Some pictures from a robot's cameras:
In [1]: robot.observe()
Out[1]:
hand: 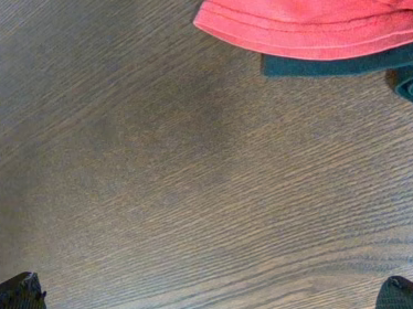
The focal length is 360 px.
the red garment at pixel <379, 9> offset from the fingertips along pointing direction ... 14.1 cm.
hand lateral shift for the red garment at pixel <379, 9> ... Right by 9.2 cm.
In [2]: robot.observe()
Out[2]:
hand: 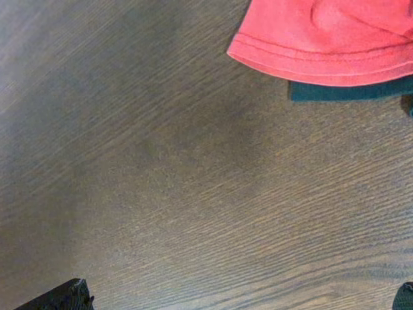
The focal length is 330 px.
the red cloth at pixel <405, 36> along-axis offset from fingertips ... 13.8 cm.
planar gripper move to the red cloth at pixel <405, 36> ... Right by 9.6 cm, up by 6.9 cm.
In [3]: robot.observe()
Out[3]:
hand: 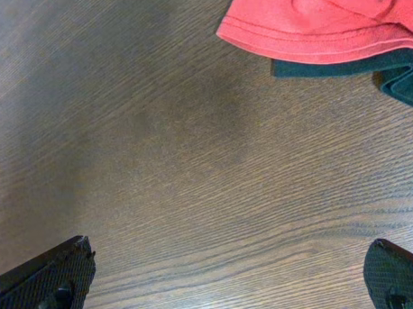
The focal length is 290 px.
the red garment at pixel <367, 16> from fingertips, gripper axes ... Right by 9.1 cm, up by 6.9 cm, forward by 14.0 cm.
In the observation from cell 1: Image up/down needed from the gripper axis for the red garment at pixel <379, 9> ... Up.
